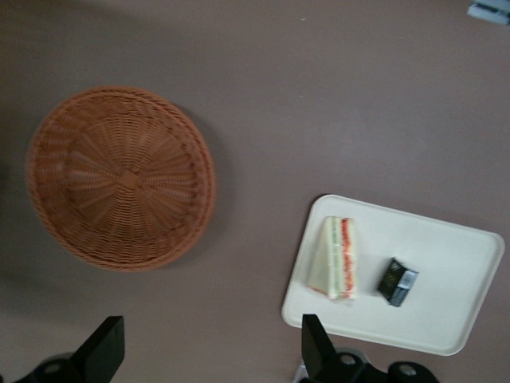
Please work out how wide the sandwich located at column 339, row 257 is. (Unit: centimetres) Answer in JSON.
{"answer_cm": 7.5}

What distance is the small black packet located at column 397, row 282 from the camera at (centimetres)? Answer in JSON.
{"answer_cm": 53.8}

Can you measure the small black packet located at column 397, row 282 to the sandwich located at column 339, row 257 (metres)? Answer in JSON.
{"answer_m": 0.106}

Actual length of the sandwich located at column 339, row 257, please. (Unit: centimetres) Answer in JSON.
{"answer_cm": 14.6}

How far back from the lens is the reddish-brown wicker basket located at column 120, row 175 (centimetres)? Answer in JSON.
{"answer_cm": 52.4}

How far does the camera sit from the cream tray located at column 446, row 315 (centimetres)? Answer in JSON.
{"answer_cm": 60.6}

